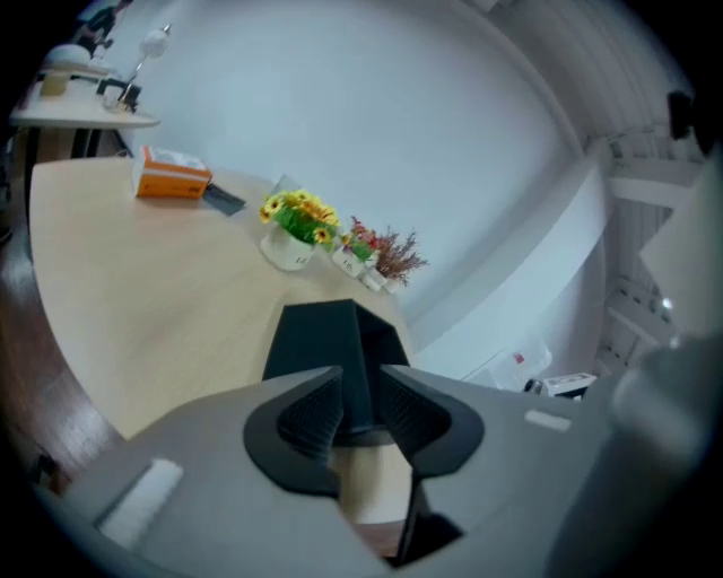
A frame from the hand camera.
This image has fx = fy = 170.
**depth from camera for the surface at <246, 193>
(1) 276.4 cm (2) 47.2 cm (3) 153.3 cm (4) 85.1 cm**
(2) 47.2 cm

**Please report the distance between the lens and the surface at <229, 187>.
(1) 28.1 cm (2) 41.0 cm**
(2) 41.0 cm

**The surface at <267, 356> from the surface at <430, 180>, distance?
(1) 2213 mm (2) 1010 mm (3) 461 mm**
(2) 1010 mm

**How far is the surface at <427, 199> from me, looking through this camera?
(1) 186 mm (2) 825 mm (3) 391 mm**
(2) 825 mm

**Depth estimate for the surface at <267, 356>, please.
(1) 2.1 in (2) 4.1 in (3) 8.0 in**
(3) 8.0 in

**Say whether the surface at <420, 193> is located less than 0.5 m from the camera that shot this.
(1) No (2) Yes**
(1) No

